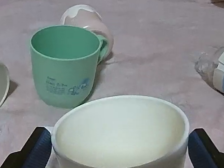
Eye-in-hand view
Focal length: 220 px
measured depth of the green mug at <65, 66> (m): 0.24
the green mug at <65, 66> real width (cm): 9
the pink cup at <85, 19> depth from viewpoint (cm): 35
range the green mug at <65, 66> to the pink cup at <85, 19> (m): 0.14
